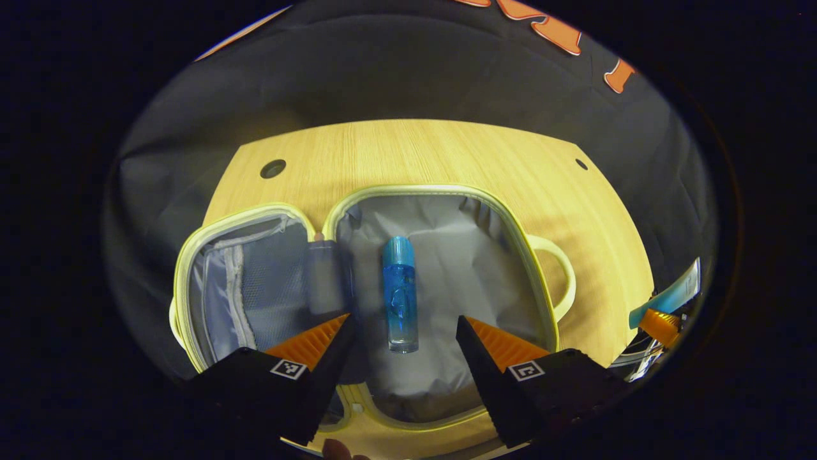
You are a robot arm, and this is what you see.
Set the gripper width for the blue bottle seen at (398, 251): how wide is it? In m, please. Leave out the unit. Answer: 0.036
